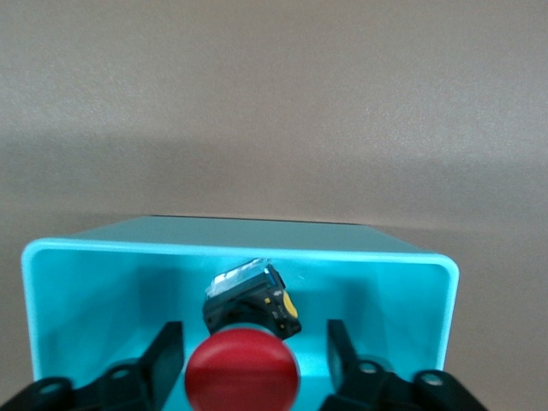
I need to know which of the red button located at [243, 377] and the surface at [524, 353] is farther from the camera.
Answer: surface at [524, 353]
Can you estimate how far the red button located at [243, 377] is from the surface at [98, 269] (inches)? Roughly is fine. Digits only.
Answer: 3
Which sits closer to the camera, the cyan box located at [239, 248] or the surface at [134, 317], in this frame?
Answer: cyan box located at [239, 248]
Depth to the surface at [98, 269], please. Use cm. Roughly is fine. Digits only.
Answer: 14
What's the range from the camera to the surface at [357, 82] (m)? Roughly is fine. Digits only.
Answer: 0.16
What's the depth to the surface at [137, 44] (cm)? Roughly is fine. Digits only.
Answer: 16
